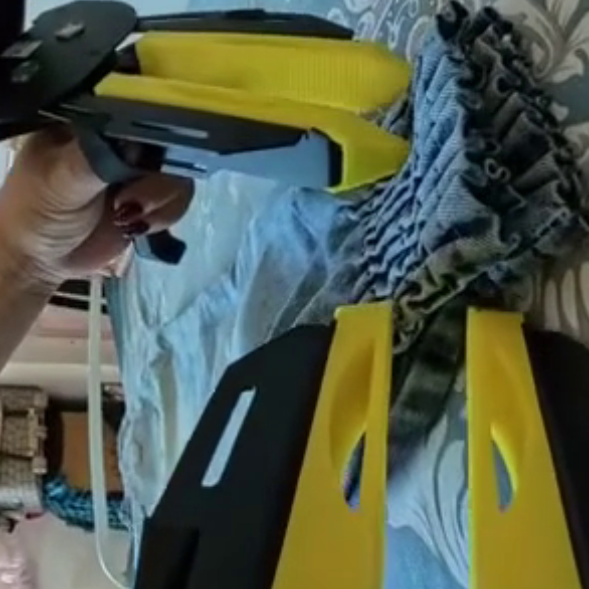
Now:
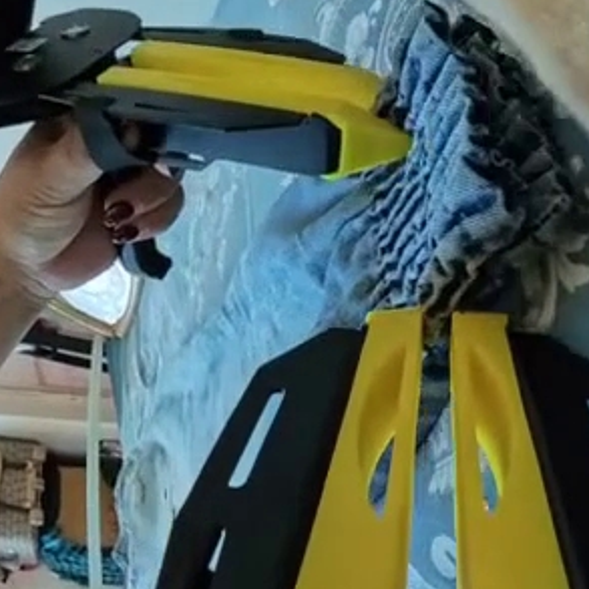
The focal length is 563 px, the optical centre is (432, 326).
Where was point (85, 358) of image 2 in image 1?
[83, 300]
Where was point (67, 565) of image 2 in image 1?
[72, 512]
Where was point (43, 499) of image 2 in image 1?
[45, 446]
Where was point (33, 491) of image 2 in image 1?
[35, 438]
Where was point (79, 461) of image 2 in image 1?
[81, 405]
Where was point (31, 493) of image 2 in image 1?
[33, 441]
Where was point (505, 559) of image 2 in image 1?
moved
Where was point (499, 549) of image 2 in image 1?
moved
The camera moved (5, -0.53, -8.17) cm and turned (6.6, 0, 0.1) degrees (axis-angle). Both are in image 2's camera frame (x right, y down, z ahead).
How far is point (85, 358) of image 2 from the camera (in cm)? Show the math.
In image 1: (83, 300)
Lens distortion: too large to triangulate
Depth: about 173.8 cm
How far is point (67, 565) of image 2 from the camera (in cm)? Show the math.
In image 1: (72, 512)
Lens distortion: too large to triangulate
Depth: about 268.1 cm
